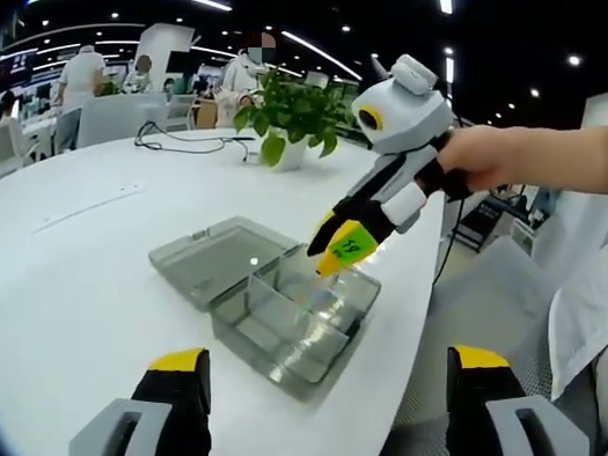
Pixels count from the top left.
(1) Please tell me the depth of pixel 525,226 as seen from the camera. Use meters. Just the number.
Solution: 1.832
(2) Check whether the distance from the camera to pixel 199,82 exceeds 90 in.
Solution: yep
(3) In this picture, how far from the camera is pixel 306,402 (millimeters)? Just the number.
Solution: 176
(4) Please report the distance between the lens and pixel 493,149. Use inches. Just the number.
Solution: 6.3
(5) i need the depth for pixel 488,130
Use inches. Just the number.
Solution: 6.3
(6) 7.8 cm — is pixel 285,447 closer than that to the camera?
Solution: nope
